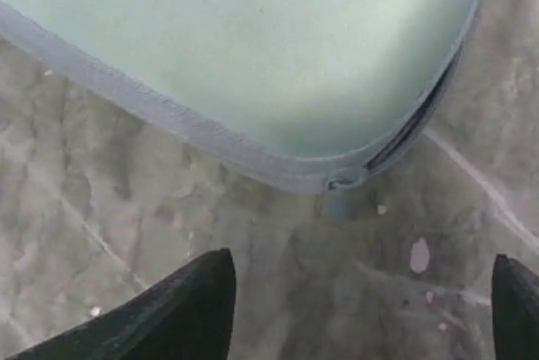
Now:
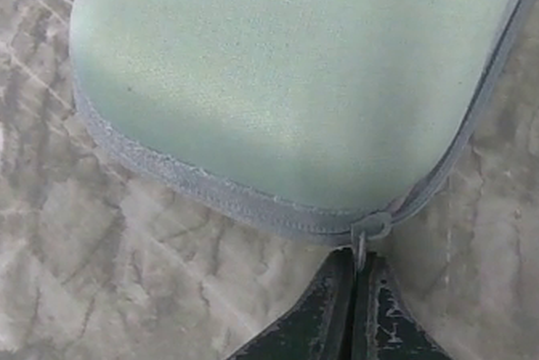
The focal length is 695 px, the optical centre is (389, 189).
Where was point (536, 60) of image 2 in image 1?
hidden
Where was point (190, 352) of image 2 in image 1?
out of view
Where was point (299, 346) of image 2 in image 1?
on the gripper
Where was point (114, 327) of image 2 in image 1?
out of view
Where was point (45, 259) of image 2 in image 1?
out of view
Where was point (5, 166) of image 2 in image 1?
out of view
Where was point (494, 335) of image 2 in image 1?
hidden
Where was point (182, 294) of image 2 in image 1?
out of view
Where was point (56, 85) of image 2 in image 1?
out of view
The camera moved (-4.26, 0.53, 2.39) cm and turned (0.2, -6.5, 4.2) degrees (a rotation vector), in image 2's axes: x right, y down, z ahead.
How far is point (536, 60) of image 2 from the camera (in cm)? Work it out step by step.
Match in image 1: hidden, so can't triangulate
Depth ~ 16.3 cm
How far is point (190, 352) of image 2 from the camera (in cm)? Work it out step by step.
Match in image 1: out of view, so can't triangulate
Depth ~ 15.6 cm
